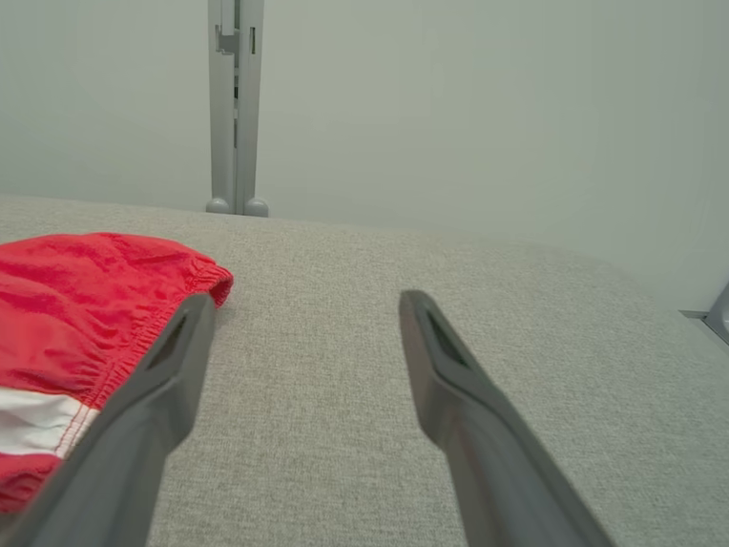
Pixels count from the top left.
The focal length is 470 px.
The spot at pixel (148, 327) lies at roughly nine inches from the camera.
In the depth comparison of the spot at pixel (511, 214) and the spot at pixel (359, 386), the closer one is the spot at pixel (359, 386).
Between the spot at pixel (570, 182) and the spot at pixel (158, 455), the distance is thirty-four inches.
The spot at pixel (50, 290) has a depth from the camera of eight inches.
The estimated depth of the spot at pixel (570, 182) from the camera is thirty-three inches.
